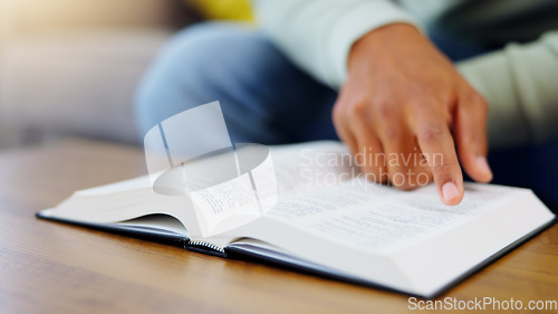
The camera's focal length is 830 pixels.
| distance camera to the open book | 47 cm. |
| object length the open book | 29 cm. |
